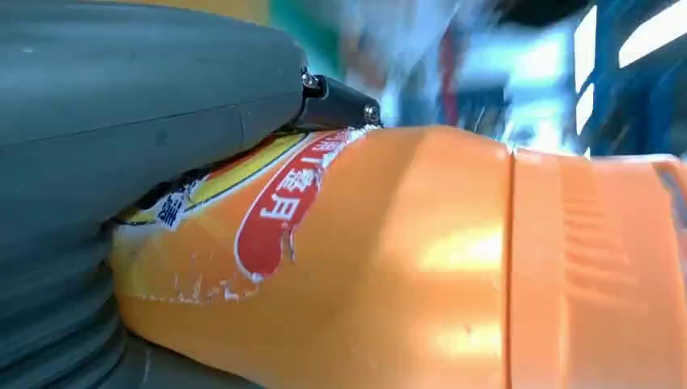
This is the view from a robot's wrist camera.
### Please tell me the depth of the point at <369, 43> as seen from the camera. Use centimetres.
81 cm

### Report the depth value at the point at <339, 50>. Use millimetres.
759 mm

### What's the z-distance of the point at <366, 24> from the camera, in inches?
30 in

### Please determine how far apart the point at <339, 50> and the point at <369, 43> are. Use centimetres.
9 cm

